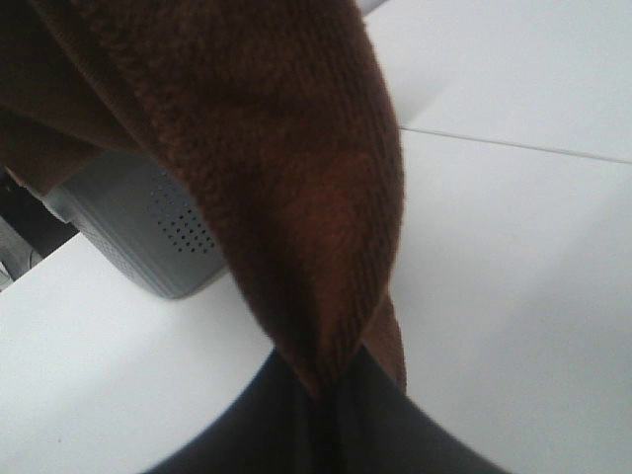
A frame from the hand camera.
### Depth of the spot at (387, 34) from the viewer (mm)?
618 mm.

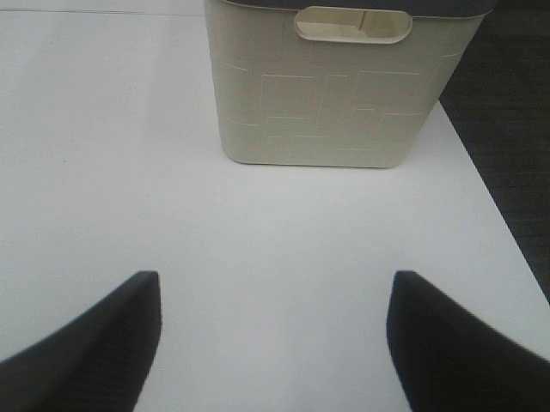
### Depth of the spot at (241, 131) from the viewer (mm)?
381 mm.

